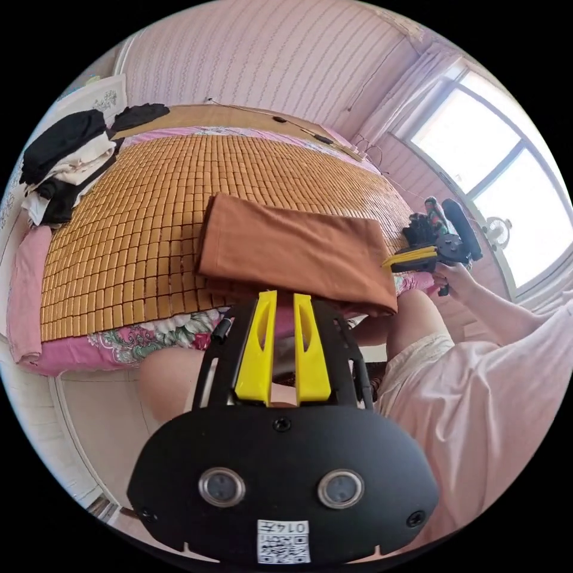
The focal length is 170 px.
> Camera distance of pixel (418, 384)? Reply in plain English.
It's about 236 millimetres away.
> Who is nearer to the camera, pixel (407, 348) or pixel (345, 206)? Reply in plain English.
That's pixel (407, 348).
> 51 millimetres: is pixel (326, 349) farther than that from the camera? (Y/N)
Y
